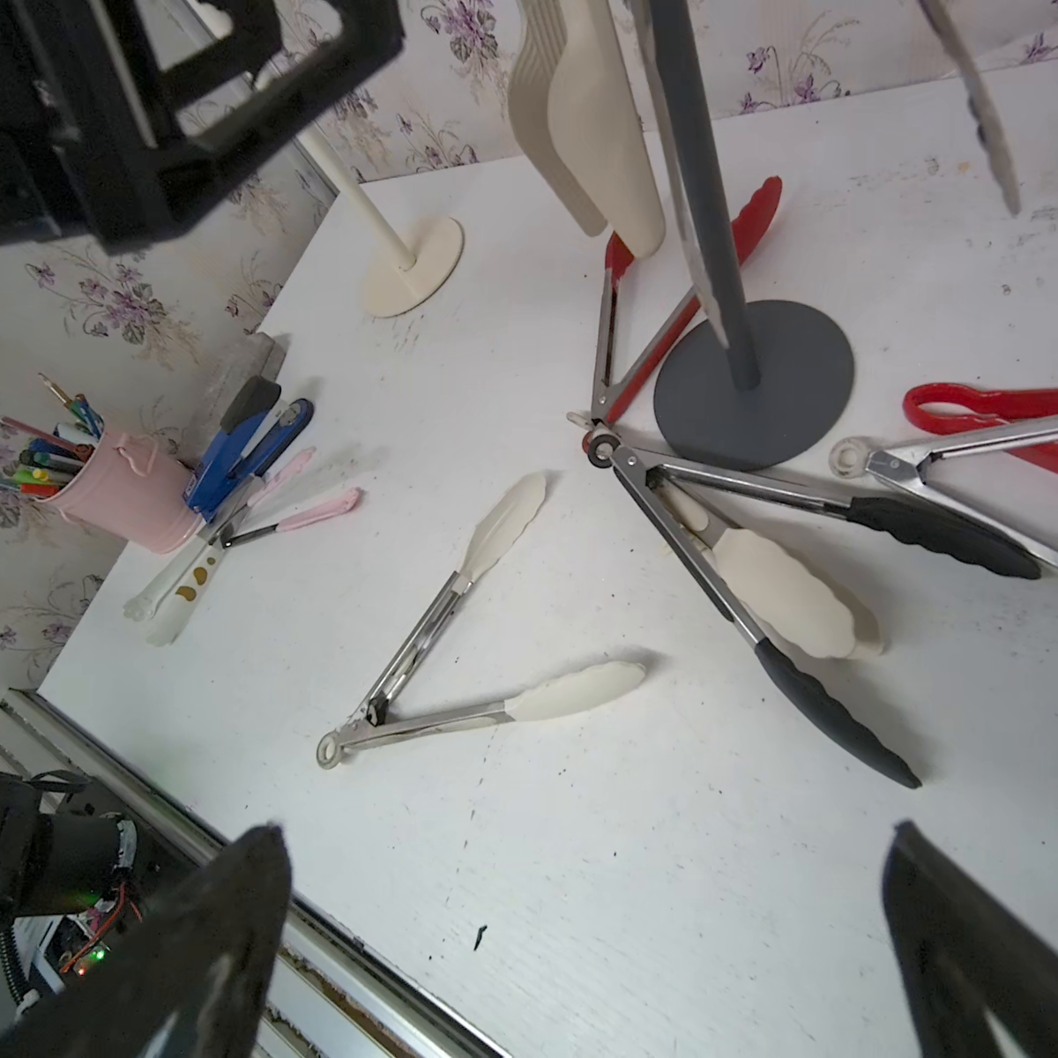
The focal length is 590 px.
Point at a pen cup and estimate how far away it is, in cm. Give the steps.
Position in the image: (124, 490)
Endpoints: (112, 532), (149, 437)
Size in pixels = √((149 - 112)² + (532 - 437)²) = 102 px
Physical size ≈ 9.6 cm
Depth = focal length × physical size / size in pixels = 590 × 9.6 / 102 = 55.5 cm
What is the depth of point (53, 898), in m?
0.419
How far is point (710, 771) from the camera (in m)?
0.333
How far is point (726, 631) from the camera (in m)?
0.362
